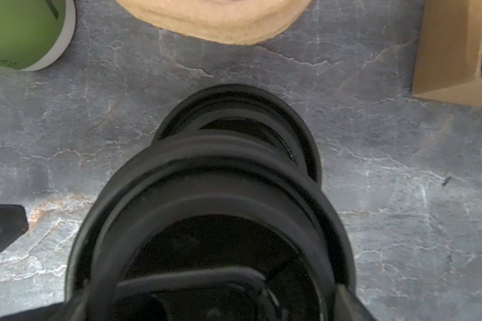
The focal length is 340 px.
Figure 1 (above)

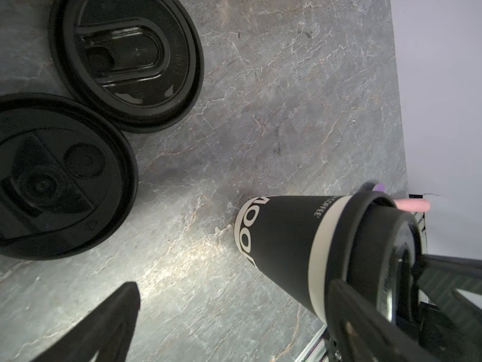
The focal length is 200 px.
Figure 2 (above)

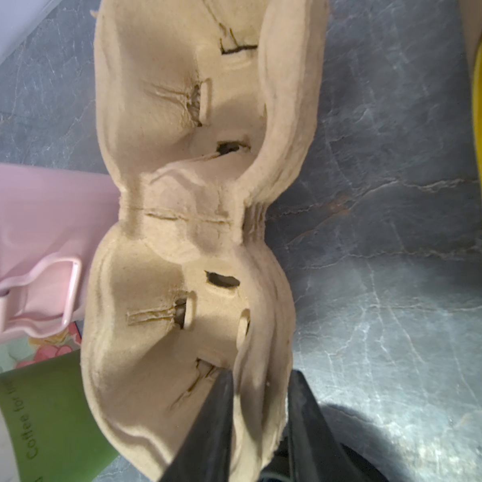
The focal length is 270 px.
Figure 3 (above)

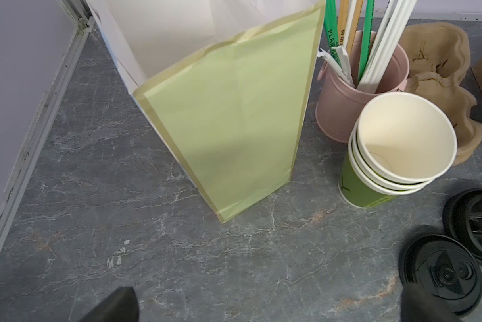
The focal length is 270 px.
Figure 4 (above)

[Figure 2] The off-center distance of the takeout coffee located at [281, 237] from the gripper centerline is 37 millimeters to the right.
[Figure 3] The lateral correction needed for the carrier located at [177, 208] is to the left.
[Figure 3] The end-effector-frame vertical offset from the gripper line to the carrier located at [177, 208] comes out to 46 millimeters up.
